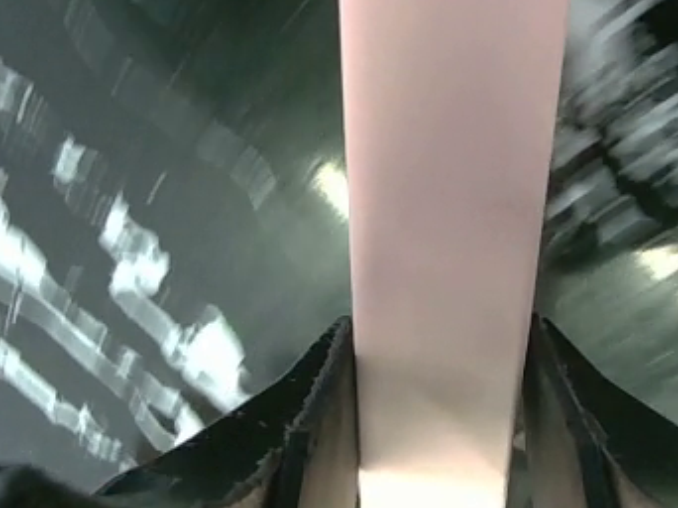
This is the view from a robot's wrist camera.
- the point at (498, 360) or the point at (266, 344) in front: point at (498, 360)
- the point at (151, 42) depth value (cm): 16.5
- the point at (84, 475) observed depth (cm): 28.2
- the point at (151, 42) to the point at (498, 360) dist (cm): 9.8
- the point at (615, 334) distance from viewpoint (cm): 15.7
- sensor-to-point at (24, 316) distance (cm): 24.1
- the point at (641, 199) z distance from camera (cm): 13.7
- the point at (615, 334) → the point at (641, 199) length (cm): 3.3
